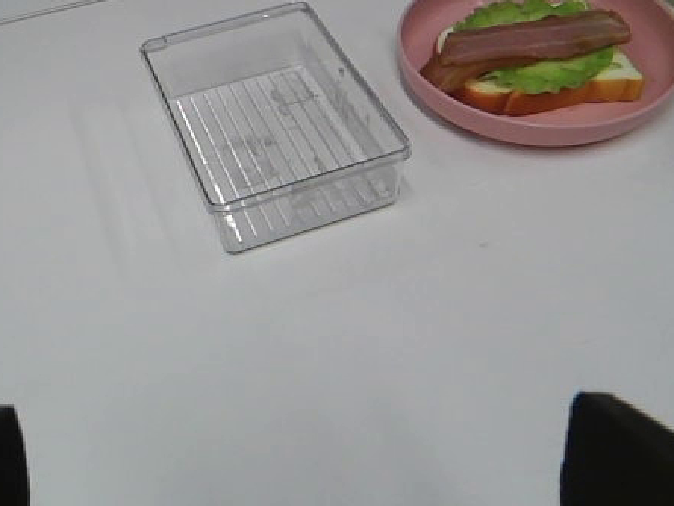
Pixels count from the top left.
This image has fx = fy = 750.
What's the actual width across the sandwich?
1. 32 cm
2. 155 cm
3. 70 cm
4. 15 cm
4. 15 cm
